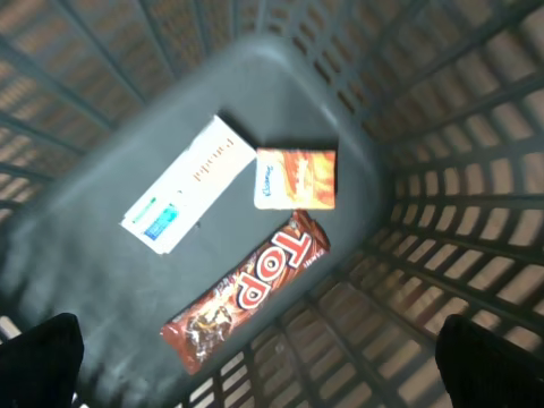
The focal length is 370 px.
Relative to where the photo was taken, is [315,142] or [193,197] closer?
[193,197]

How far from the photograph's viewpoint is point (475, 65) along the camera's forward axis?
0.695ft

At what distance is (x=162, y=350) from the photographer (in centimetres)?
34.6

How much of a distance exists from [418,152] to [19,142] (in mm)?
300

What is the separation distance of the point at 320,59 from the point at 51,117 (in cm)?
22.4

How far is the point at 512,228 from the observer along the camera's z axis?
225 millimetres

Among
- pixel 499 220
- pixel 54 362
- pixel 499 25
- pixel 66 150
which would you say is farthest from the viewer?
pixel 66 150

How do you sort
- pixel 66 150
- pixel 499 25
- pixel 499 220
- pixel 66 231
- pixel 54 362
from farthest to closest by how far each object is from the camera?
pixel 66 231 → pixel 66 150 → pixel 499 220 → pixel 499 25 → pixel 54 362

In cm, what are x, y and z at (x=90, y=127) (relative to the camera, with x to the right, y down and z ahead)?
(-14.8, -6.2, 29.3)

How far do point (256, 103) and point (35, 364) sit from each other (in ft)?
1.02

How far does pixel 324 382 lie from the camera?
234 millimetres

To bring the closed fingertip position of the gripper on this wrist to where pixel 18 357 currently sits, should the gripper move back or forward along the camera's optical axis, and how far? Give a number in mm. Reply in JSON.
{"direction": "back", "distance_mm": 25}

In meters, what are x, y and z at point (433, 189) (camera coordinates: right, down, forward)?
(0.132, -0.012, 0.306)

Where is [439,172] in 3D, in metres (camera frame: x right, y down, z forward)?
(0.132, -0.025, 0.297)

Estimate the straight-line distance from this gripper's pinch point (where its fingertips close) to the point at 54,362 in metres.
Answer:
0.05

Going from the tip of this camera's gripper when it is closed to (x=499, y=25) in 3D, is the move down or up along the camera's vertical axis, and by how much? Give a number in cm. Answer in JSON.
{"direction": "up", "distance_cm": 12.3}

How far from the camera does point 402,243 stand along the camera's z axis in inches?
12.16

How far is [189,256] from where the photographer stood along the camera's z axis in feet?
1.14

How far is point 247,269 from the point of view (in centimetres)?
33.8

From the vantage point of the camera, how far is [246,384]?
289mm

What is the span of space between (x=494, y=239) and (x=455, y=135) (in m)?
0.08

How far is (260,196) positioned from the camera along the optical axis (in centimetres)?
32.9

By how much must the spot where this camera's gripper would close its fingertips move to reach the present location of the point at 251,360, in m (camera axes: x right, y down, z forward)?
(-0.013, 0.101, 0.219)

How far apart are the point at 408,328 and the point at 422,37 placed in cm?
17.8

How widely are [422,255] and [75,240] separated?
0.989 ft

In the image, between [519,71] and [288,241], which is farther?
[288,241]
